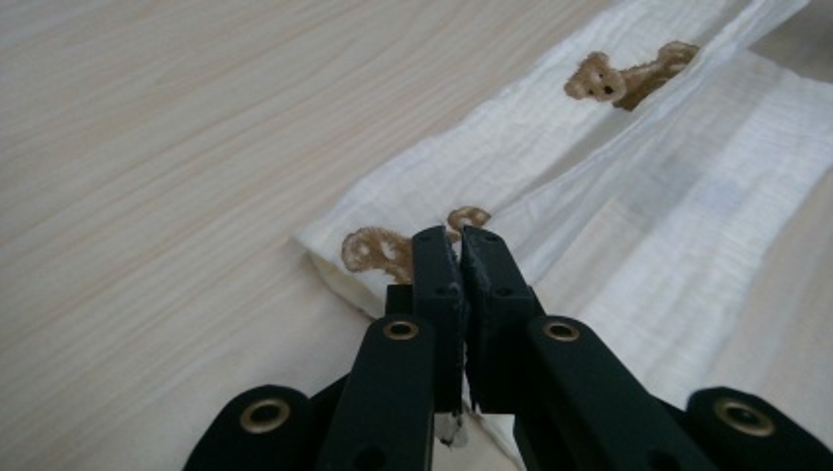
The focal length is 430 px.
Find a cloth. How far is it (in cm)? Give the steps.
Pixel: (641, 201)
Edge pixels: (521, 78), (715, 359)
Size in the image = sqrt((715 - 521)^2 + (359 - 78)^2) = 341 px
Physical size ≈ 17.3 cm
Depth = focal length * physical size / size in the image = 430 * 17.3 / 341 = 21.8 cm
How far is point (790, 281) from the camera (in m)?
0.187
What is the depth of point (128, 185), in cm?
20.2
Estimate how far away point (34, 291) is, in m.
0.173
